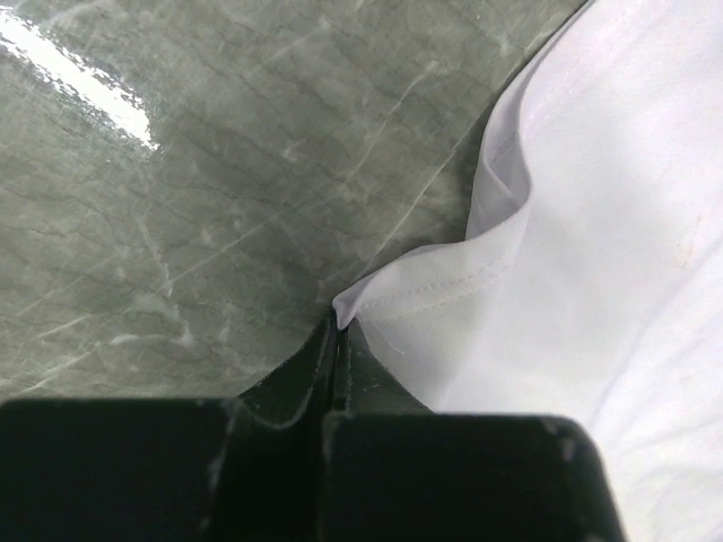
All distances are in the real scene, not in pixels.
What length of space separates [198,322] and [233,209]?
40 mm

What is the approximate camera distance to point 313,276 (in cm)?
14.4

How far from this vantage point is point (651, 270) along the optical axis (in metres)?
0.178

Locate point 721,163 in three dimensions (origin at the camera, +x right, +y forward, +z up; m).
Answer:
(0.130, 0.157, 0.040)

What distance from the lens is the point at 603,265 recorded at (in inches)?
6.69

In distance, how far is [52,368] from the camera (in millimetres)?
137

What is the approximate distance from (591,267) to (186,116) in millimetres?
149

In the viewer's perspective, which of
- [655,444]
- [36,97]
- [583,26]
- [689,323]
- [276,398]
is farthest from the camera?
[655,444]

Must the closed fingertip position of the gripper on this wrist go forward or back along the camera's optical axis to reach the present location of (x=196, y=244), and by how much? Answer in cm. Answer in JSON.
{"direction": "back", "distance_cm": 2.0}

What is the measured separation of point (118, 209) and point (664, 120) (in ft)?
0.563

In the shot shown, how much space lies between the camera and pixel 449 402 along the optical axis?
0.187 metres

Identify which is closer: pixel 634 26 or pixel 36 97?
pixel 36 97

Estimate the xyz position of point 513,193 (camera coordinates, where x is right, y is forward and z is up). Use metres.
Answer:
(0.047, 0.136, 0.025)

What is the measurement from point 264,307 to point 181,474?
0.116m

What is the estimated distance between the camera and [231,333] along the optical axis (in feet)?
0.481

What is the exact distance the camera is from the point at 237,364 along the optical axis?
0.153 metres

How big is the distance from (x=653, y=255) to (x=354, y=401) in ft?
0.506

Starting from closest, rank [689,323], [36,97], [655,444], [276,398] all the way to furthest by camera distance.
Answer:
[276,398] < [36,97] < [689,323] < [655,444]

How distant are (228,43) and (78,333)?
0.096m

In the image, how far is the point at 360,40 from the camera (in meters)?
0.113

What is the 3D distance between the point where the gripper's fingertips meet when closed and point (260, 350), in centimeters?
3.0

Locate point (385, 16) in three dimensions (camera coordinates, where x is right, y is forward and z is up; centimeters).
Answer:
(0.7, 11.2, 6.6)

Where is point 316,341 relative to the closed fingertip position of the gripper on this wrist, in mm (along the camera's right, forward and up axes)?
(-5, -33, 0)

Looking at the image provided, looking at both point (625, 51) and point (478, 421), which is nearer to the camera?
point (478, 421)

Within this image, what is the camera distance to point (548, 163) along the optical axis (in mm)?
142

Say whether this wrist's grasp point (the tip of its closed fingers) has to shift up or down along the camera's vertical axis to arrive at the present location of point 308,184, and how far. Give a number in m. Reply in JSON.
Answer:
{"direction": "up", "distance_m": 0.044}
